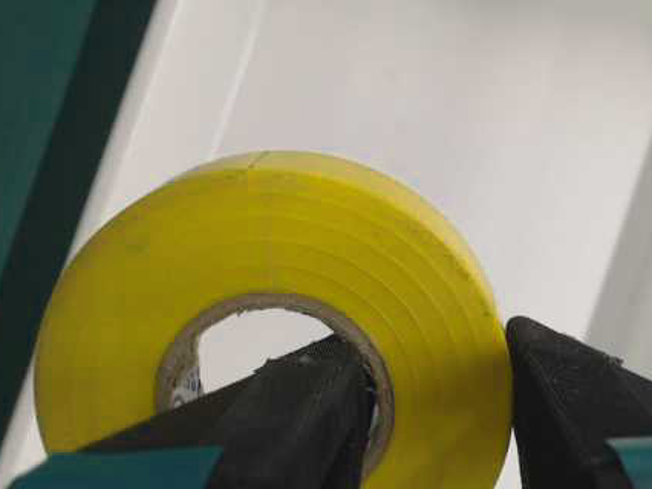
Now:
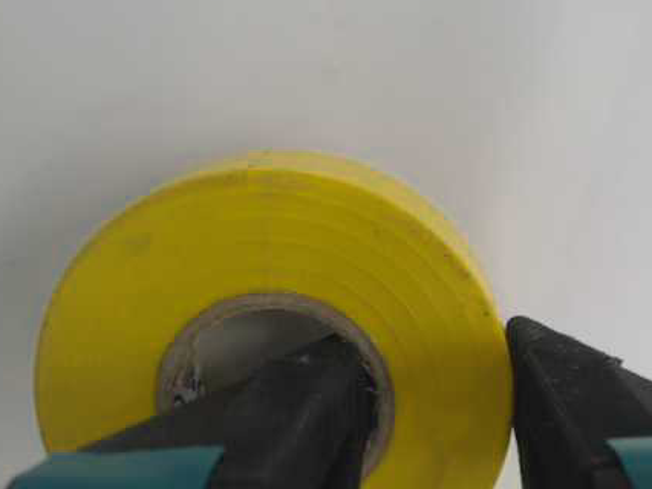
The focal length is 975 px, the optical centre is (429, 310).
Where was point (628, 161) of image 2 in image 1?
[529, 214]
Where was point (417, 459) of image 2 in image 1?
moved
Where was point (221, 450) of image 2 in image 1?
on the gripper
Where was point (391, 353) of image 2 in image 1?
moved
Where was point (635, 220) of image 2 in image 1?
[534, 241]
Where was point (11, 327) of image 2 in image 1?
hidden
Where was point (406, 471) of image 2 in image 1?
moved
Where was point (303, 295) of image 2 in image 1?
moved
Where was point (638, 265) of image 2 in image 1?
[536, 262]
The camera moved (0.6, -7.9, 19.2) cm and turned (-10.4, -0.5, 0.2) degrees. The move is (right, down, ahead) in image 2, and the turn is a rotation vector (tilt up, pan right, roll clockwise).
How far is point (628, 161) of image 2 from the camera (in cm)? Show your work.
Match in image 1: (529, 214)
Lens distortion: small
With the camera's turn undone = (529, 214) rotated by (10.4, 0.5, -0.2) degrees = (541, 29)
Shift in y = 29 - 161 = -132 px
Pixels from centre = 29 - 310 = -281 px
Depth = (focal length × move down - pixels from centre × move ahead) / shift = (975 × (-7.9) - (-281) × 19.2) / (-132) = (-7702.5 - (-5395.2)) / (-132) = -2307.3 / (-132) = 17.5 cm
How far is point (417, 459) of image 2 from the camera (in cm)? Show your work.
Match in image 1: it moved, so can't triangulate
Estimated depth ≈ 13.8 cm
